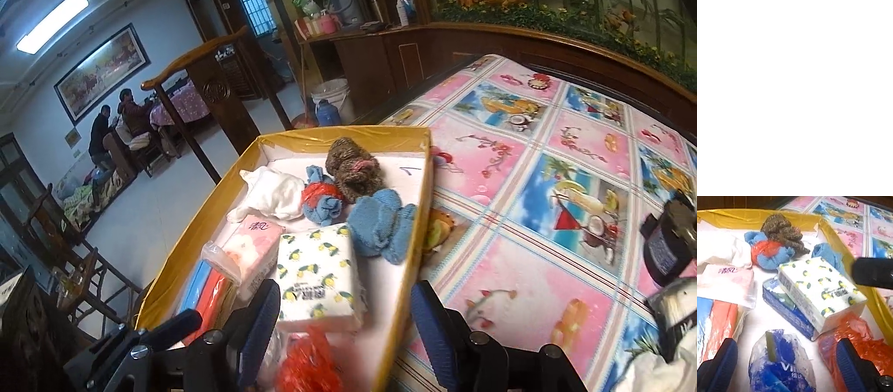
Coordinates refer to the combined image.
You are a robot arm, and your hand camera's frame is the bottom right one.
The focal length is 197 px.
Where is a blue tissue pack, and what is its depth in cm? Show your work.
Location: (785, 306)
Edge pixels: (765, 281), (807, 338)
Span in the image = sqrt((807 - 765)**2 + (338 - 281)**2) = 71 px
Actual span ~ 7.1 cm
Distance from the camera = focal length * actual span / span in the image = 197 * 7.1 / 71 = 19.7 cm
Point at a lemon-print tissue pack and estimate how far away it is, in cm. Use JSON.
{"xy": [821, 293], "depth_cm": 16.1}
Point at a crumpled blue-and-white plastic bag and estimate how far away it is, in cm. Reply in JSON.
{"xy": [783, 381], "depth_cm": 11.0}
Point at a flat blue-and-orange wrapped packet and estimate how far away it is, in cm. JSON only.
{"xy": [704, 330], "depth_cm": 13.4}
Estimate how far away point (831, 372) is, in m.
0.151
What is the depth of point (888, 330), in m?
0.166
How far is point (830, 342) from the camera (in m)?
0.151
